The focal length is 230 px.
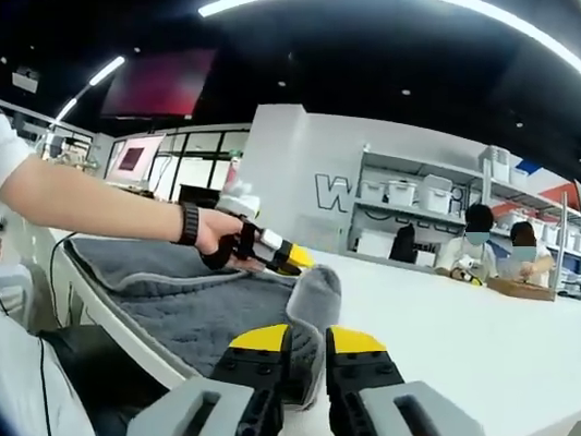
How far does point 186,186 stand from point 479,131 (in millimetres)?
4978

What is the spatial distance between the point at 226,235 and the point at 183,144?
507.6 cm

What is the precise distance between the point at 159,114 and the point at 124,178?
30.3cm

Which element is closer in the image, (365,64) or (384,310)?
(384,310)

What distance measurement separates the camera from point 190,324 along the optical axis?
0.180 metres

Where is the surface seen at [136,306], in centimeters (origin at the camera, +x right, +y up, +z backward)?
(-14.9, -8.4, -17.3)

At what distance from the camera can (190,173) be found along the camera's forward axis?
436.9 centimetres

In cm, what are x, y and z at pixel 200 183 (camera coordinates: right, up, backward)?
(-178.2, 67.7, -425.1)

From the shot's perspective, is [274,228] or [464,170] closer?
[464,170]

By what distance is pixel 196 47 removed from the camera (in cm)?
75.6

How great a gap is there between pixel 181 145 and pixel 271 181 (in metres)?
2.912

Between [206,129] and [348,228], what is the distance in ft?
12.199

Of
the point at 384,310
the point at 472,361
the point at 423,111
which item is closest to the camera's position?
the point at 472,361

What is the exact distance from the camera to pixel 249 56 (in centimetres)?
238.5

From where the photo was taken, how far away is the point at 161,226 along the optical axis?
0.901ft

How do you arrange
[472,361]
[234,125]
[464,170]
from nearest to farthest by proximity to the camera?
[472,361] → [464,170] → [234,125]

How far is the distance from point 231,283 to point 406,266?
2.171 meters

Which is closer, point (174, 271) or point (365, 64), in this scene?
point (174, 271)

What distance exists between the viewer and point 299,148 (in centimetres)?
312.4

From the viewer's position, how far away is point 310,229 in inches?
113.88

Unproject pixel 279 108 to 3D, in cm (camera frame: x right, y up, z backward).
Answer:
(-17.6, 162.4, -313.8)

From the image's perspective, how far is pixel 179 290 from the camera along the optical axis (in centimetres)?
23.8

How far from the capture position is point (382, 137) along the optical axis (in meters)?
2.853
